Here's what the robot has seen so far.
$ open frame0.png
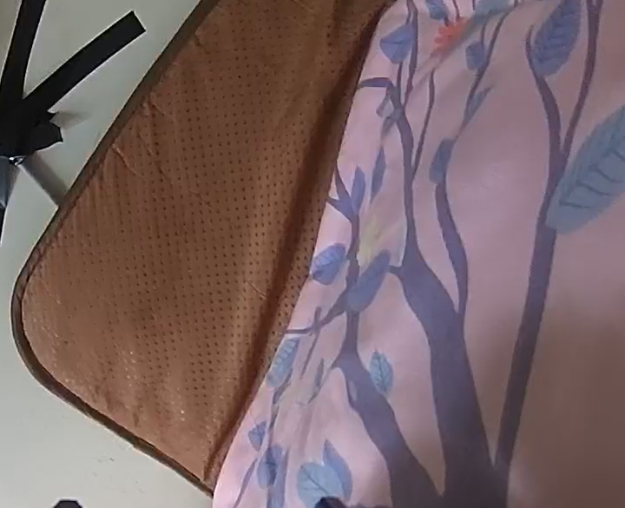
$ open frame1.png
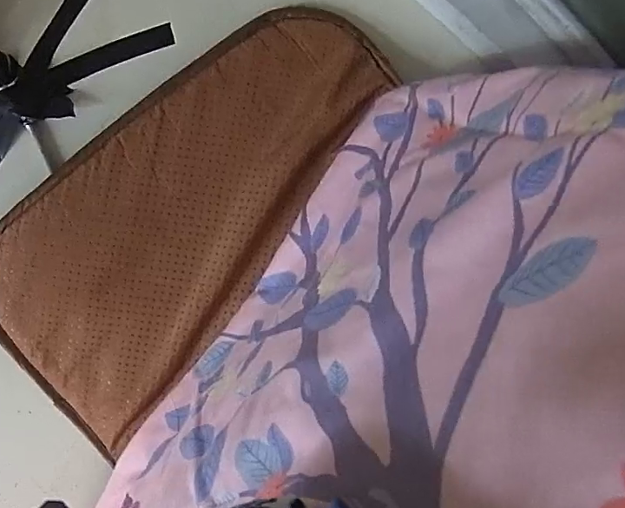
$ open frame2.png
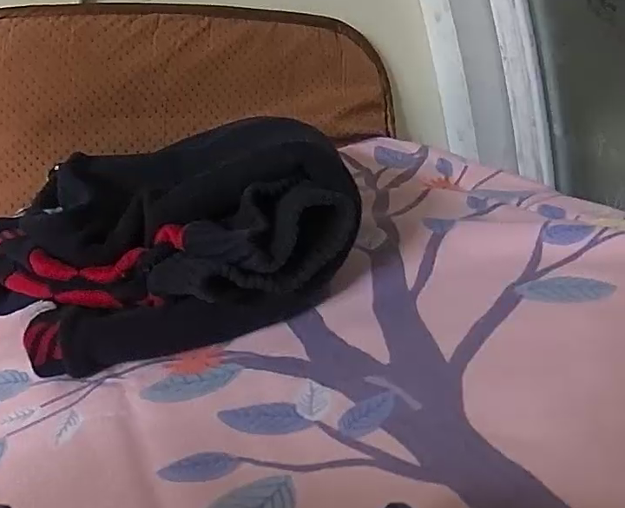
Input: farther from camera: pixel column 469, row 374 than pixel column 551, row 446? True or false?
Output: True
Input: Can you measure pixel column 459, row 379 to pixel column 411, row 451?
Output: Around 3.4 centimetres, point to point.
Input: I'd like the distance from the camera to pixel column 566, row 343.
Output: That's 20.4 centimetres.
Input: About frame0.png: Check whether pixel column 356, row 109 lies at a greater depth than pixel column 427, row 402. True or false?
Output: True
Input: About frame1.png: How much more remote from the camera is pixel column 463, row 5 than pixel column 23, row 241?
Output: 7.9 centimetres more distance.
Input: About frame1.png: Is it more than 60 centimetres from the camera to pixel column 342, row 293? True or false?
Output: False
